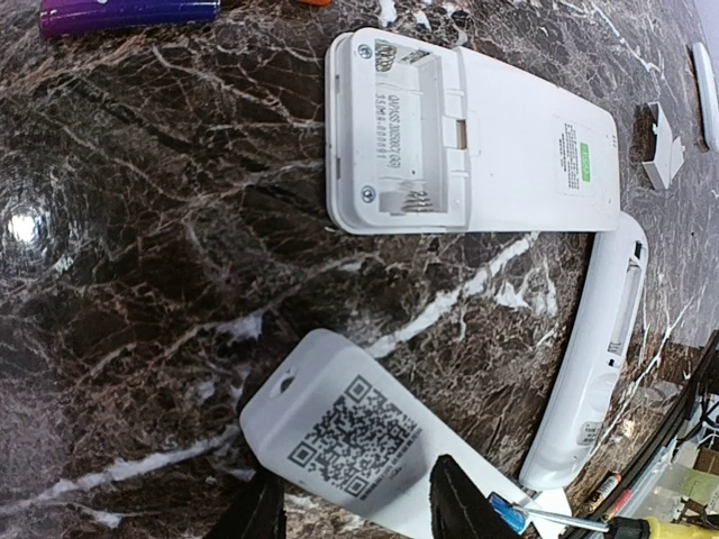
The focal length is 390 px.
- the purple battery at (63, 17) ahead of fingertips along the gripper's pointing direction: 1.0 centimeters
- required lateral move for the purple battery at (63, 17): left
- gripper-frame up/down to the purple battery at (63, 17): up 11.5 centimeters
